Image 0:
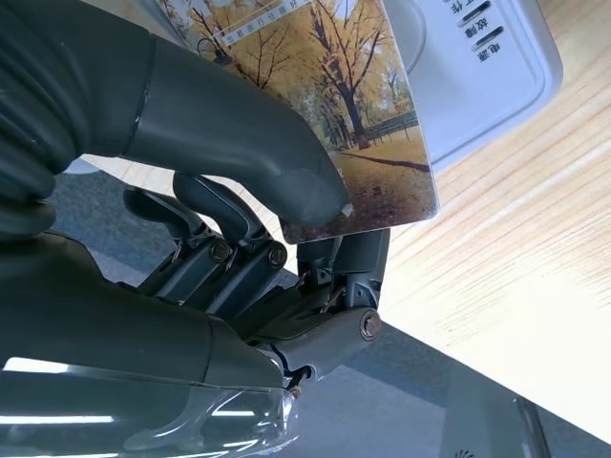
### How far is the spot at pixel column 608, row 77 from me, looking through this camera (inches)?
about 5.6 in

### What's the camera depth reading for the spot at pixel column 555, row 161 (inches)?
about 6.6 in

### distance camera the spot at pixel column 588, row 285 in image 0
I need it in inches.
about 8.6 in

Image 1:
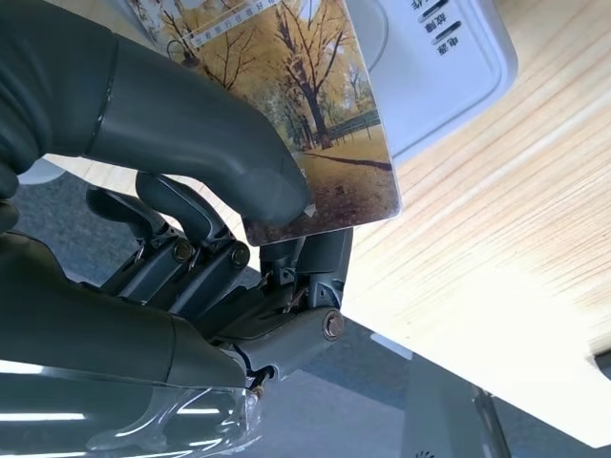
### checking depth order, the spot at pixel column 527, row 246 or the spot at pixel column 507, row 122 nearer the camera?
the spot at pixel column 507, row 122

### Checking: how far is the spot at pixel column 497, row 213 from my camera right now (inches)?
about 8.3 in

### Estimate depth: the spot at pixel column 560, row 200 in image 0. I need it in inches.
about 7.1 in

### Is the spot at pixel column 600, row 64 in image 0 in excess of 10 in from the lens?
nope

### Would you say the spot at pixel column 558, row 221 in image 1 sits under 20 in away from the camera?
yep

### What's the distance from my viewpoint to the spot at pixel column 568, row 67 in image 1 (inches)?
about 6.3 in

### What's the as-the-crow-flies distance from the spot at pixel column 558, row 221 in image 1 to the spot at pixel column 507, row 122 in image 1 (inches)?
about 2.8 in

